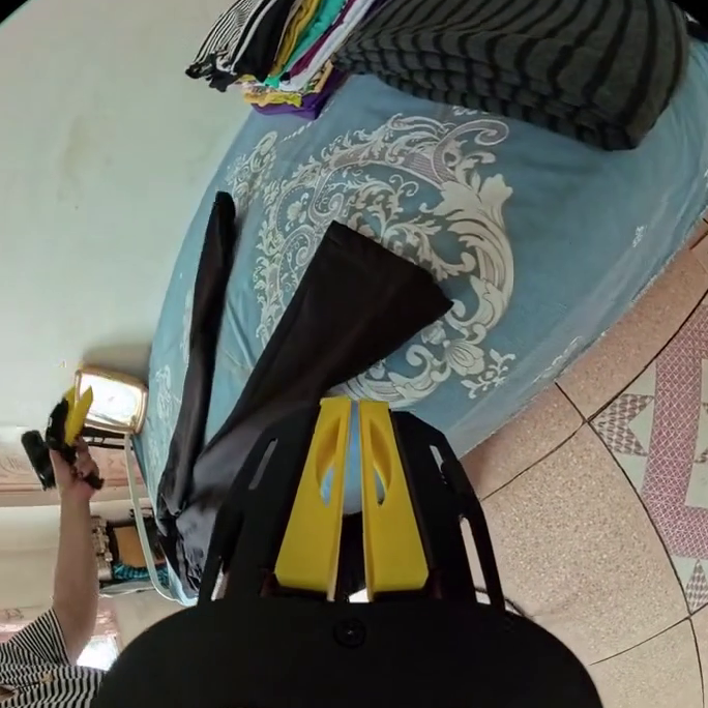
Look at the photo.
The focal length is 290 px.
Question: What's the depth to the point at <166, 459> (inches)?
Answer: 31.8 in

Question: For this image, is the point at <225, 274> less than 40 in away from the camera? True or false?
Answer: true

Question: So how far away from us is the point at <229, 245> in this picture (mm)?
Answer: 518 mm

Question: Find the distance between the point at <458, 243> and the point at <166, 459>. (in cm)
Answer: 102.1 cm

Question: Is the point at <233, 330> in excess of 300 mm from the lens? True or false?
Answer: true

